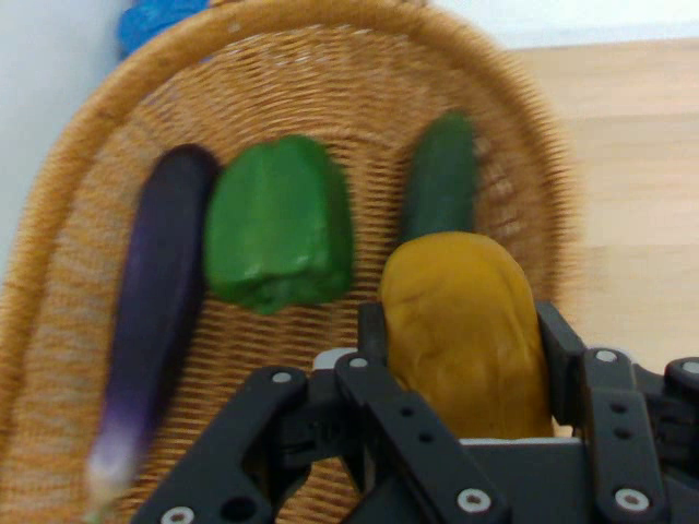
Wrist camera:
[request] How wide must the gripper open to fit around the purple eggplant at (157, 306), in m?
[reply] 0.037 m
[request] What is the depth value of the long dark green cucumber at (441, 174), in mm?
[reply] 314 mm
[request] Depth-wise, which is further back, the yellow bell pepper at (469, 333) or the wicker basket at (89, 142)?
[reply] The wicker basket
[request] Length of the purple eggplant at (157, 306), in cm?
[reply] 18.0 cm
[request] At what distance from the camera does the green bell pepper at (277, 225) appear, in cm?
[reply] 30.0 cm
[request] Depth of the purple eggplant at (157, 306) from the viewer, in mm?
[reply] 324 mm
